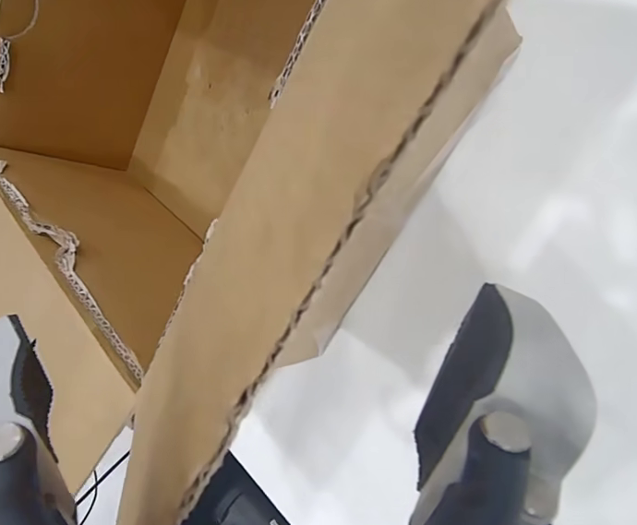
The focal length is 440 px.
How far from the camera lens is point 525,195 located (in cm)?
26.1

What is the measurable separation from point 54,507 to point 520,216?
25.9 centimetres

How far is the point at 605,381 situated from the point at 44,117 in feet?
1.441

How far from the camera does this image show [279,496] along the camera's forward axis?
0.354 m

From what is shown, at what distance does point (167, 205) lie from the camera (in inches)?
15.87

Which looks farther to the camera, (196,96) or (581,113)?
(196,96)

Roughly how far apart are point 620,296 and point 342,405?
18.4cm

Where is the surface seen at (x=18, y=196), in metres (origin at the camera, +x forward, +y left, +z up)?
(0.291, 0.215, 0.045)

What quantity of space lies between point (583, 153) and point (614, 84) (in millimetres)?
38

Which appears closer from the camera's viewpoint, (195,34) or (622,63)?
(622,63)

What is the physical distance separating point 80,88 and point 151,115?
0.070 m

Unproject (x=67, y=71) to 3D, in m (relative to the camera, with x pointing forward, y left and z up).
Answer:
(0.347, 0.211, 0.159)

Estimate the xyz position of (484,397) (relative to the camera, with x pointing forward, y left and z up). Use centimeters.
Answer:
(8.4, -3.0, -2.5)

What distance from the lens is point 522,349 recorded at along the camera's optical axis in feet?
0.288

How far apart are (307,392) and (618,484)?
19.4 centimetres

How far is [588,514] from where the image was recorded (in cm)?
24.3

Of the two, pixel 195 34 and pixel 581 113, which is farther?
pixel 195 34

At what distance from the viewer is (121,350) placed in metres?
0.214

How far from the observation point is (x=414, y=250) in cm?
29.5

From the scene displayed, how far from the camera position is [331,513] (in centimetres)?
32.9

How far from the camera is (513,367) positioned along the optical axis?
0.086m
